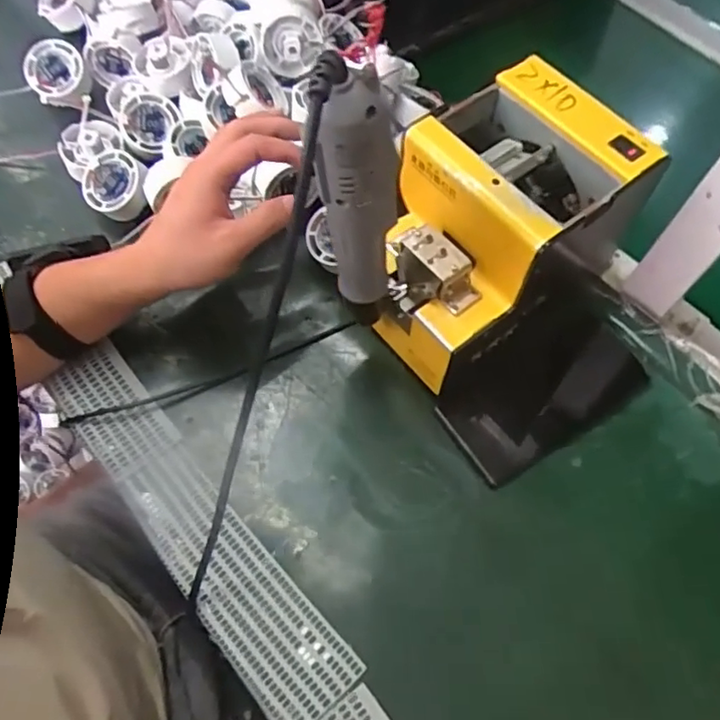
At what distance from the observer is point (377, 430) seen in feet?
1.540

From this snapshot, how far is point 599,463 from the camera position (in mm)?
458

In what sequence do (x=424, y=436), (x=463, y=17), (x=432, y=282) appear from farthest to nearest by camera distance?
(x=463, y=17) > (x=424, y=436) > (x=432, y=282)

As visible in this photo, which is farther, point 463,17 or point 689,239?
point 463,17

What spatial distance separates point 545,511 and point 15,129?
579 mm

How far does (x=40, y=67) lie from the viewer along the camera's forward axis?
0.595 metres

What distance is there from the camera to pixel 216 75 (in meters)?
0.556

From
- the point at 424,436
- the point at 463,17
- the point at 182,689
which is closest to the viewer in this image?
the point at 424,436

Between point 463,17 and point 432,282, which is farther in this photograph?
point 463,17

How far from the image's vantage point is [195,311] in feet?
1.646

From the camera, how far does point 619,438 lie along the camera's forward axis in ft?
1.533

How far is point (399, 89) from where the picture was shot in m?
0.579

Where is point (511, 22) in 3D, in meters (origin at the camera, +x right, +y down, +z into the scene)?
(0.171, -0.380, 0.701)

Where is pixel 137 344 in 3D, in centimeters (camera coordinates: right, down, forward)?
(-17.4, -1.2, 48.8)

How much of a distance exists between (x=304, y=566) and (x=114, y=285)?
230 millimetres

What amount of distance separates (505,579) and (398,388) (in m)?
0.159

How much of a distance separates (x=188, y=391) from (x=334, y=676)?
224 millimetres

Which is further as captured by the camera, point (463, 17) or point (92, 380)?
point (463, 17)

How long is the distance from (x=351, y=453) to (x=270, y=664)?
14.9 cm

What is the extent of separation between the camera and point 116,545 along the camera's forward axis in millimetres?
585

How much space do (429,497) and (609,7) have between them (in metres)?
0.710

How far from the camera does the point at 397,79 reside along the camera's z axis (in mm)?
569

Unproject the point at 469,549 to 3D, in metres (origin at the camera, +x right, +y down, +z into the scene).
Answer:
(0.075, 0.129, 0.423)
